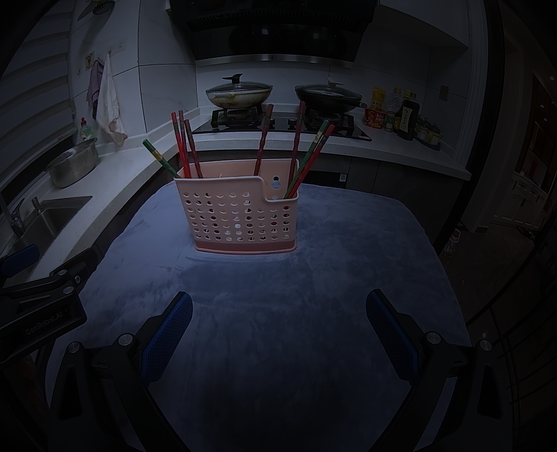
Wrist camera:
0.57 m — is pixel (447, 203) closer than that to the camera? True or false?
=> False.
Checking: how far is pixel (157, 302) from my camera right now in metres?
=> 0.29 m.
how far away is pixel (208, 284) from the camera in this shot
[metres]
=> 0.32 m.
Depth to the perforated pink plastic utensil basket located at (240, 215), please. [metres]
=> 0.32 m.
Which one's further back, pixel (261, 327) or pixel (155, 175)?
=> Pixel (155, 175).
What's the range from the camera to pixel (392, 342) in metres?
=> 0.07 m.
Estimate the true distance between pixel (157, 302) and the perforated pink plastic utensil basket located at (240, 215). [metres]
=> 0.19 m.
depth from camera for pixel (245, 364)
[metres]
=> 0.23 m.
